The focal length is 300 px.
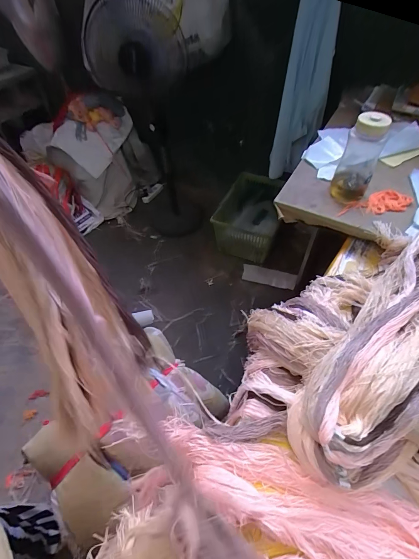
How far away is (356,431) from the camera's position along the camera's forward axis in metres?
0.40

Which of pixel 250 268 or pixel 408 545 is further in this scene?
pixel 250 268

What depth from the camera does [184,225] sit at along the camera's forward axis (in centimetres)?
160.9

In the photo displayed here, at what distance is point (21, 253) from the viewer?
1.408ft

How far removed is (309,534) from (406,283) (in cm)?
47.0

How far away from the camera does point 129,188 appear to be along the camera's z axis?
168.2 centimetres

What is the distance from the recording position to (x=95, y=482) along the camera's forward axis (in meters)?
0.60

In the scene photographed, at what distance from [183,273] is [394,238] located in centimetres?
97.4

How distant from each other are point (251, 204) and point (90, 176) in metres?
0.91

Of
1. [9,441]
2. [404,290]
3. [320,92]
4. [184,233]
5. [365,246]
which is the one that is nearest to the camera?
[404,290]

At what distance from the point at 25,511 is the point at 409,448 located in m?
0.93

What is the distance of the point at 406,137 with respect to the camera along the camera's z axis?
2.832 ft

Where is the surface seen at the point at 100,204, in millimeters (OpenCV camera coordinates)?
(-643, -444, 1765)

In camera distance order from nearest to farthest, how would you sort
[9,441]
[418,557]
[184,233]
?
[418,557], [9,441], [184,233]

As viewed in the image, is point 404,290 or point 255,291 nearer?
point 404,290

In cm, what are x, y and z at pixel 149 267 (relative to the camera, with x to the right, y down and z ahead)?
(-30.0, -5.8, 148.0)

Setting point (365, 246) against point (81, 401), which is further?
point (365, 246)

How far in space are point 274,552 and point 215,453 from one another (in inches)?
5.41

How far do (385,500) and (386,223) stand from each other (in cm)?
54.7

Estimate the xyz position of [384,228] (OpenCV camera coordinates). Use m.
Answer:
(0.400, -0.116, 0.683)

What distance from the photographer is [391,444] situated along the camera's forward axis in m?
0.41

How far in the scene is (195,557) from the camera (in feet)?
1.02

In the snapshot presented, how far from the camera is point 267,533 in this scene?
0.39 m
